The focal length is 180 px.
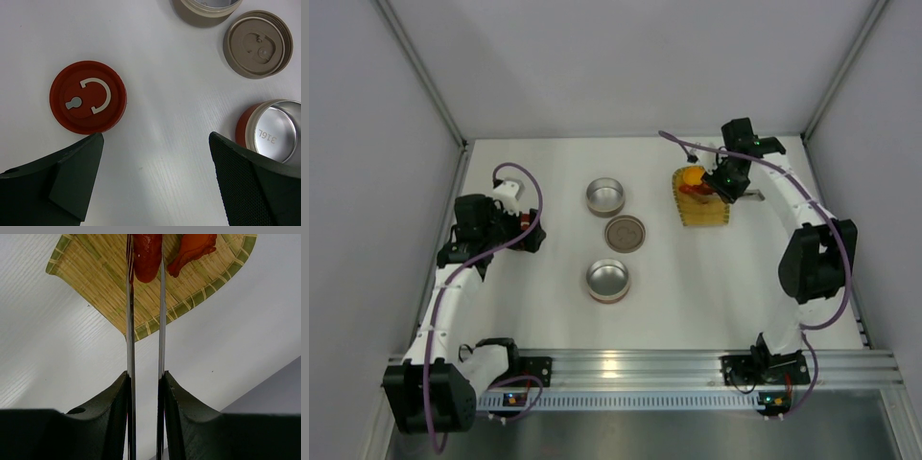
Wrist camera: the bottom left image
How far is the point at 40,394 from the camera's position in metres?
0.289

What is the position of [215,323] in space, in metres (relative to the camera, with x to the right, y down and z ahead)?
(0.104, -0.041, 0.296)

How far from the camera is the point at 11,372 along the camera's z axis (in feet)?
0.854

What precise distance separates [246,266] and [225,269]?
58 millimetres

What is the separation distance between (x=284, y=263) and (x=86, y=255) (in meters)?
0.279

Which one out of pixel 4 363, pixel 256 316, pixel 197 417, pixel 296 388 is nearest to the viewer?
pixel 197 417

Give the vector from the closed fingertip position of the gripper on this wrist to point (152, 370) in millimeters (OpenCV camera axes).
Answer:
(7, 17, 166)

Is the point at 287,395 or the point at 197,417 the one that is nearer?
the point at 197,417

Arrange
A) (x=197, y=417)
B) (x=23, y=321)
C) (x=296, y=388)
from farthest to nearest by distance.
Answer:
(x=296, y=388)
(x=23, y=321)
(x=197, y=417)

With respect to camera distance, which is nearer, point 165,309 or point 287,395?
point 165,309

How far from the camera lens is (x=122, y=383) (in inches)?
4.30

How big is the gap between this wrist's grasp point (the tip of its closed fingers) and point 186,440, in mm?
97

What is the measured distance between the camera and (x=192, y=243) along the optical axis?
197 millimetres

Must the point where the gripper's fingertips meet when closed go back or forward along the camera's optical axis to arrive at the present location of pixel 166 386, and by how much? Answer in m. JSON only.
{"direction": "back", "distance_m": 0.039}

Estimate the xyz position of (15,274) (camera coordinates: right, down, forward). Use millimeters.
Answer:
(-151, -83, 203)

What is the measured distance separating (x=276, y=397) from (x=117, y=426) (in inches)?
17.19

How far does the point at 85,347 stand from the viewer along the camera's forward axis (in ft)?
0.873

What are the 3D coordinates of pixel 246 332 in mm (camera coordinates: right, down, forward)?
(167, -29, 319)

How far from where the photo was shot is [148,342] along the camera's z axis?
28.6 centimetres

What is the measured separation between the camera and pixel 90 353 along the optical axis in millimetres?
274

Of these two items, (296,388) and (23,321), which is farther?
(296,388)

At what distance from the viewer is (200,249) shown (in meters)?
0.200

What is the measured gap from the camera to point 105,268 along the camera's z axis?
20.3 centimetres

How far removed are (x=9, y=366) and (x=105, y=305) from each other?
0.167m

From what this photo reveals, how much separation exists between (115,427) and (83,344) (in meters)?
0.213

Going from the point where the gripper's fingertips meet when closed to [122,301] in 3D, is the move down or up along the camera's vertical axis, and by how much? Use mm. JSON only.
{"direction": "up", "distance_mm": 77}

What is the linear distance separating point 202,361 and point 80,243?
256 mm
